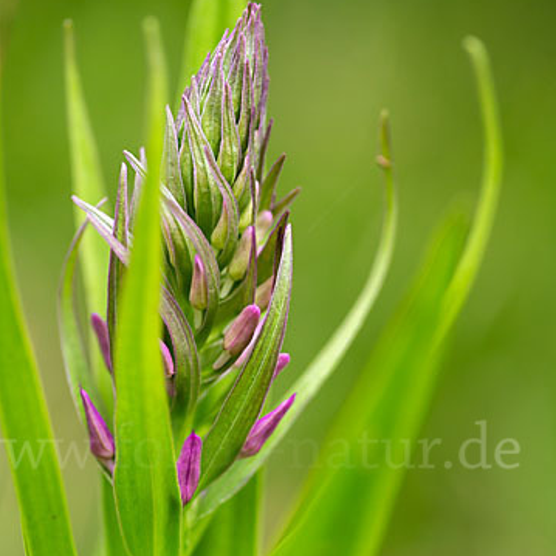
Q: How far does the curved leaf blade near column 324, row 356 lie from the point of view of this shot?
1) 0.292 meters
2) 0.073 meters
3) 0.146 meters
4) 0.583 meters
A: 3)
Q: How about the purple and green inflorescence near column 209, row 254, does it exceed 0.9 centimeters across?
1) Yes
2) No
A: 1)
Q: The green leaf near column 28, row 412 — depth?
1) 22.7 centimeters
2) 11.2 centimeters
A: 2)
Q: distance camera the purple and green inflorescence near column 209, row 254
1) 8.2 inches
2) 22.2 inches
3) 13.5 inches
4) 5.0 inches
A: 4)
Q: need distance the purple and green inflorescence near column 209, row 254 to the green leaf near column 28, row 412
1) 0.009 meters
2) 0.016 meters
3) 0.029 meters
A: 3)
